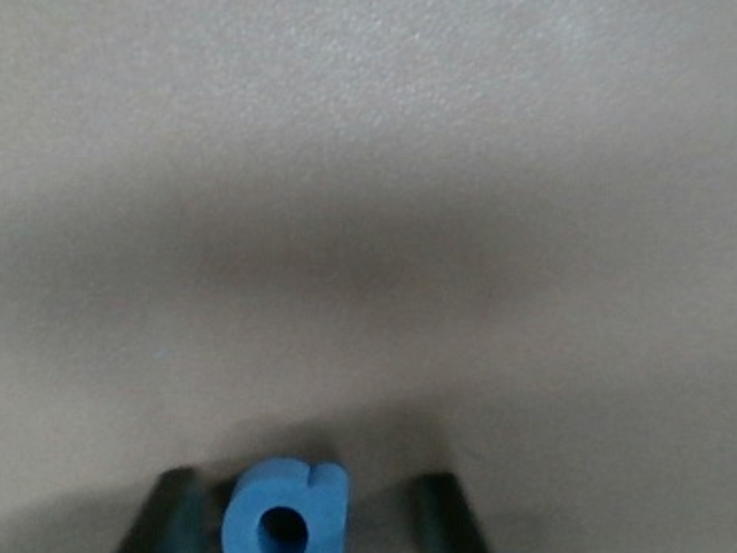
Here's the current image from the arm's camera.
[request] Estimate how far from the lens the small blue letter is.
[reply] About 154 mm
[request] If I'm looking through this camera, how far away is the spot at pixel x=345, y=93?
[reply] About 141 mm
